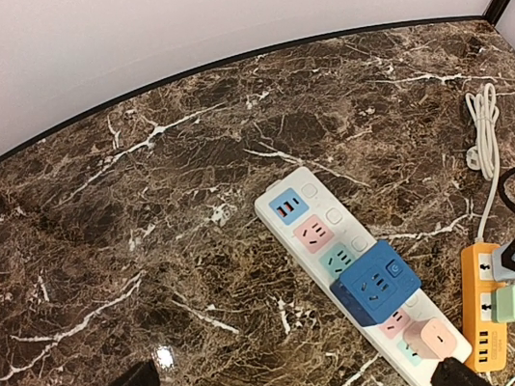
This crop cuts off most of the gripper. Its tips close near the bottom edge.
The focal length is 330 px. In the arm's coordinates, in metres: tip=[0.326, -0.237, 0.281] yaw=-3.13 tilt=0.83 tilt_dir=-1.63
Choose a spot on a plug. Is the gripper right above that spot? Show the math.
Plug: pixel (509, 299)
Where the gripper would land: (281, 355)
Offset right in the picture ≈ 0.247 m
Offset up in the picture ≈ 0.039 m
Picture right, in the arm's axes = (cos(yaw), sin(yaw)) = (cos(-3.13), sin(-3.13)) = (-1.000, -0.012)
Picture up, in the arm's axes = (-sin(yaw), cos(yaw)) = (0.012, -1.000)
Move = offset right × picture right + offset up × picture up = 0.247 × (-1.000, -0.012) + 0.039 × (0.012, -1.000) = (-0.247, -0.042) m
New position = tip + move = (0.326, -0.237) + (-0.247, -0.042) = (0.079, -0.279) m
Length of the move = √((-0.247)² + (-0.042)²) = 0.251 m
Lined up (within 0.02 m)? 0.251 ≥ 0.02, so no
